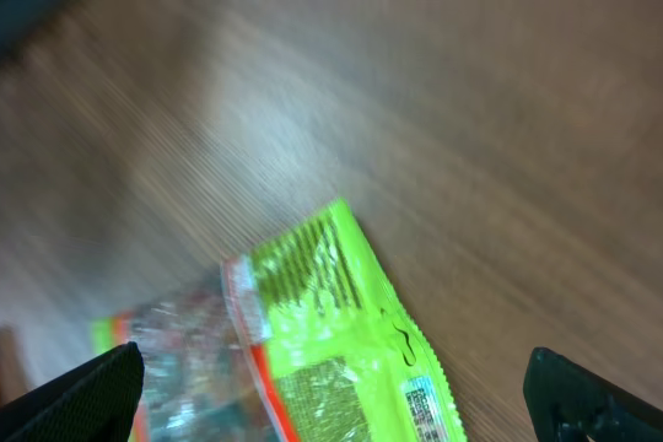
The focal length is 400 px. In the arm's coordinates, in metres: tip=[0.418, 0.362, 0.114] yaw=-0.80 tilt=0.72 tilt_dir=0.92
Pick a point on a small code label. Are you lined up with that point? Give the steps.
Small code label: at (418, 388)
Going straight down, the gripper lands at: (363, 349)
Offset right in the image ~ 0.026 m
Offset up in the image ~ -0.017 m
Image right, in the arm's axes = (cos(yaw), sin(yaw)) = (cos(-0.80), sin(-0.80)) = (0.697, -0.717)
Image up, in the arm's axes = (-sin(yaw), cos(yaw)) = (0.717, 0.697)
Move = offset right * image right + offset up * image up = 0.026 * (0.697, -0.717) + (-0.017) * (0.717, 0.697) = (0.006, -0.030) m
Goal = tip + move = (0.418, 0.362) + (0.006, -0.030) = (0.424, 0.332) m
Length of the move = sqrt(0.006**2 + (-0.030)**2) = 0.031 m
Lined up (within 0.02 m)? 0.031 >= 0.02, so no
